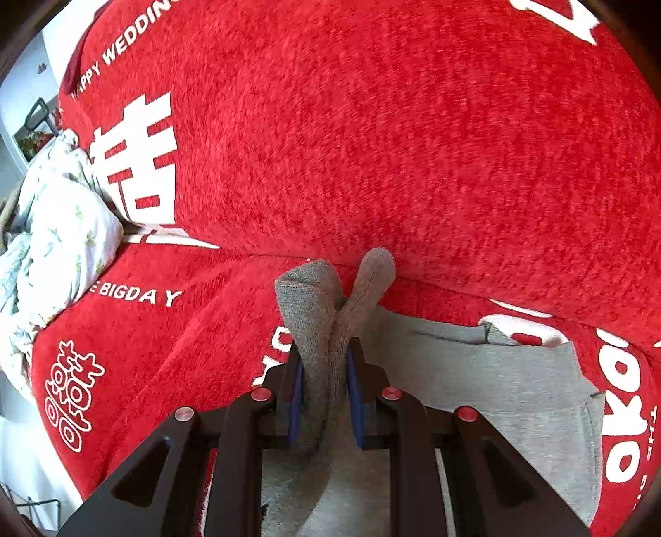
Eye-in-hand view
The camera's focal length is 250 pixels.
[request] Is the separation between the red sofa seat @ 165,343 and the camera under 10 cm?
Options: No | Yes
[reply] No
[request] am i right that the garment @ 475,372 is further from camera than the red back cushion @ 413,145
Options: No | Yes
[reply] Yes
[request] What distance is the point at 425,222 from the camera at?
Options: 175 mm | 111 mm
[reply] 175 mm
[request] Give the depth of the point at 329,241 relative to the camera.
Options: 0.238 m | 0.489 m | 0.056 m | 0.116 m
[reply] 0.238 m
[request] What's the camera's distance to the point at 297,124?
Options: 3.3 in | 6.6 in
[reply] 6.6 in
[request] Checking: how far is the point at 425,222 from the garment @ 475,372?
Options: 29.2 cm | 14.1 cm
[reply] 14.1 cm
